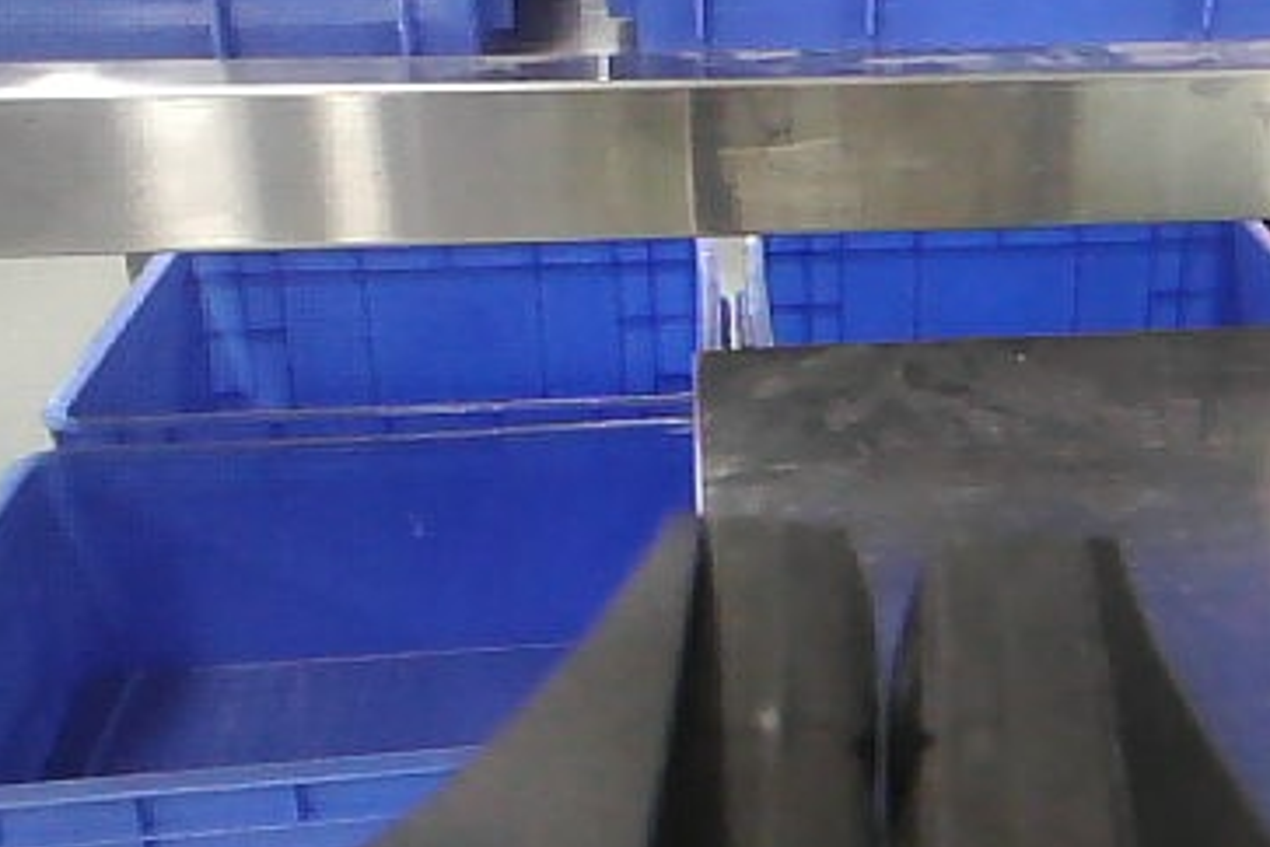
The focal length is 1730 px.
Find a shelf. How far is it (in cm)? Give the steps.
Position in the image: (991, 148)
Edges: (883, 74), (886, 228)
Size in the image = √((886 − 883)² + (228 − 74)²) = 154 px
Real size ≈ 5.9 cm
Depth = focal length × real size / size in the image = 1730 × 5.9 / 154 = 66.3 cm
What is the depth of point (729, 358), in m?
0.642
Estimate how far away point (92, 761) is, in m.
1.071
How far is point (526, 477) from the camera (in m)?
1.119
